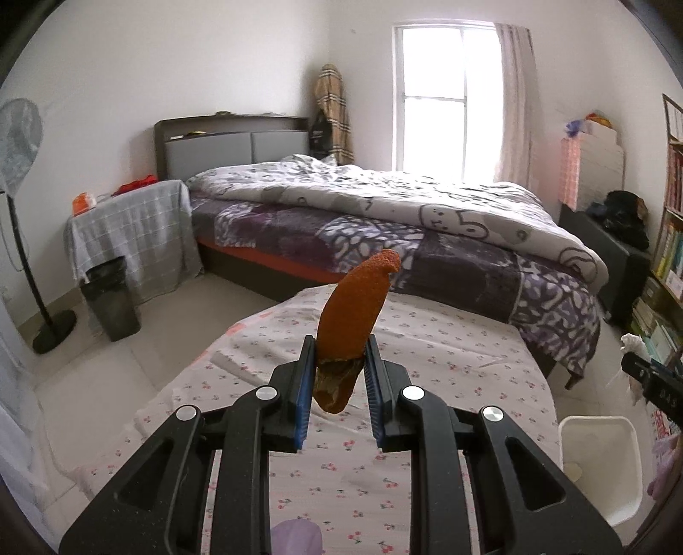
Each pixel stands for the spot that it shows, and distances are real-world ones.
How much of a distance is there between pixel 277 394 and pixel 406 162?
284.1 cm

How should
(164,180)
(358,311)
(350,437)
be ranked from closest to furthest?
1. (358,311)
2. (350,437)
3. (164,180)

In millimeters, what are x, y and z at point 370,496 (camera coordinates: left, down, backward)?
(-33, 249, -226)

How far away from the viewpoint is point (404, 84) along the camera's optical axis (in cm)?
211.1

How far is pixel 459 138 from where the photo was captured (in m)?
2.113

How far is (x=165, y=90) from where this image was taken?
1.089 meters

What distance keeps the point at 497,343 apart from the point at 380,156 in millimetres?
2566

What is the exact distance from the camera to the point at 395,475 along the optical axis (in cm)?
24.8

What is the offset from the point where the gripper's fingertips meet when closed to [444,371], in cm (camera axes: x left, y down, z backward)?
(-16.8, 11.4, -25.8)

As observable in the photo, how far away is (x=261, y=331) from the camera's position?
0.491 meters

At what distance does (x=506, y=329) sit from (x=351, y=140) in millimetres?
2702

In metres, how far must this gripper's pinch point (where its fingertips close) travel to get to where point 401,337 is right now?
0.350

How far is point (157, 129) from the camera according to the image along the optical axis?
44.55 inches

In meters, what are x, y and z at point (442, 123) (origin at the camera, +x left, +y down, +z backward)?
(-0.999, -1.548, -2.143)

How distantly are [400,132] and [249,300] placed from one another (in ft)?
7.517

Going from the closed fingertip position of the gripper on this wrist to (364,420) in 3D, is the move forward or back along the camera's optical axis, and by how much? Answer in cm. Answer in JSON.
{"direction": "forward", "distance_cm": 19.3}

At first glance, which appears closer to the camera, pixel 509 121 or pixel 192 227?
pixel 192 227

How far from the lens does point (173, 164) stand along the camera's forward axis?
1.256 m

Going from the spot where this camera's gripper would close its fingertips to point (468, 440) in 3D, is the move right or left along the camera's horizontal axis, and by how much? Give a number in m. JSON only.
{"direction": "right", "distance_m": 0.038}

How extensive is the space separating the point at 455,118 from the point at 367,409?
2.673 metres

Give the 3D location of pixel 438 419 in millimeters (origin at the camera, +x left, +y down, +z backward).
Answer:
(-27, 38, -62)

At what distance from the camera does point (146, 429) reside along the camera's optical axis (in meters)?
0.265

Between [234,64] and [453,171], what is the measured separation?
2227 mm

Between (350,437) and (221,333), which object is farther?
(221,333)

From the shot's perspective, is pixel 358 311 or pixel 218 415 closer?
pixel 218 415

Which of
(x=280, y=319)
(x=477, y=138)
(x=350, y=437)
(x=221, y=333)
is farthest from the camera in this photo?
(x=477, y=138)

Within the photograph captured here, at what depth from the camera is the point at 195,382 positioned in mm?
364
